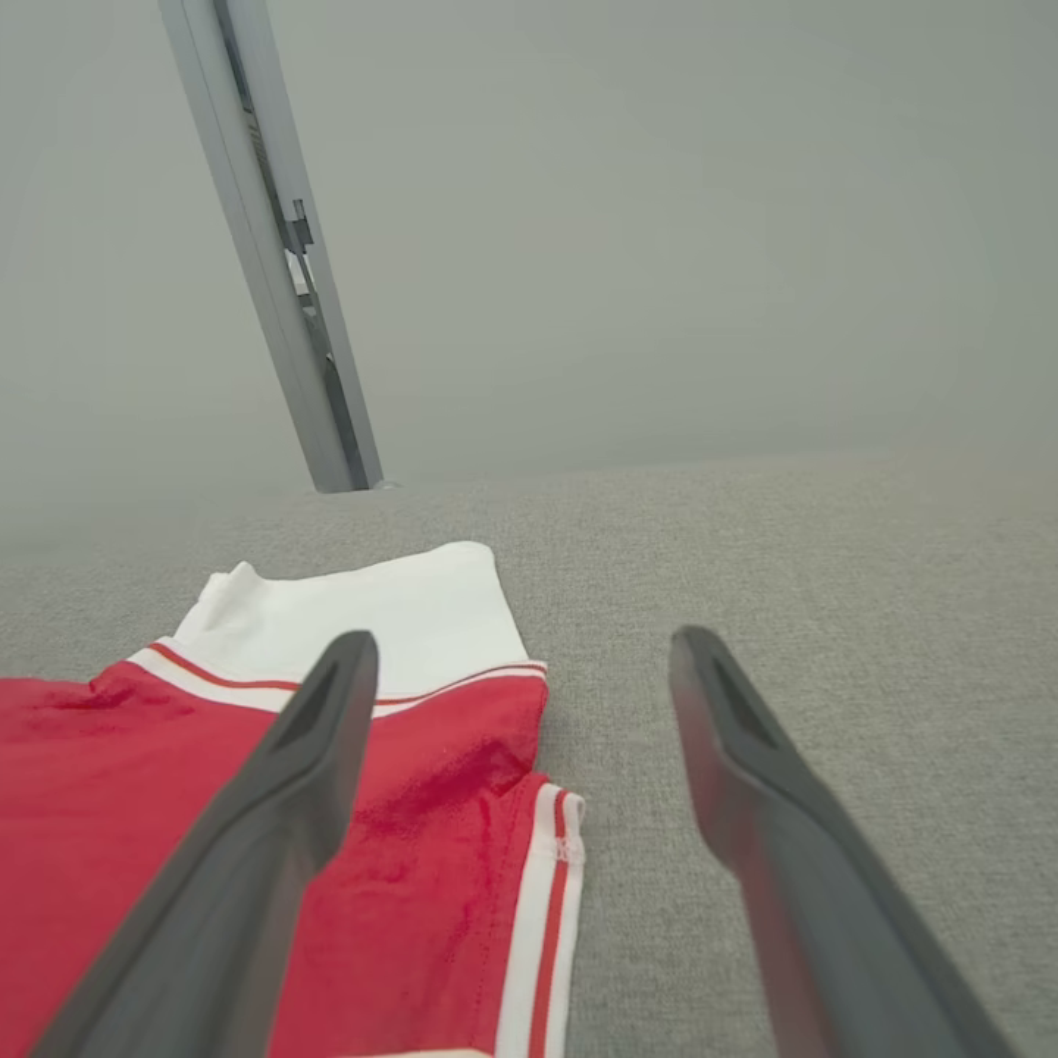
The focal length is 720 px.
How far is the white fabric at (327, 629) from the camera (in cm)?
26.9
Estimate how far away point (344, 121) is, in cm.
55.3
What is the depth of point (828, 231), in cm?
56.5
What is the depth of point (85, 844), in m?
0.20
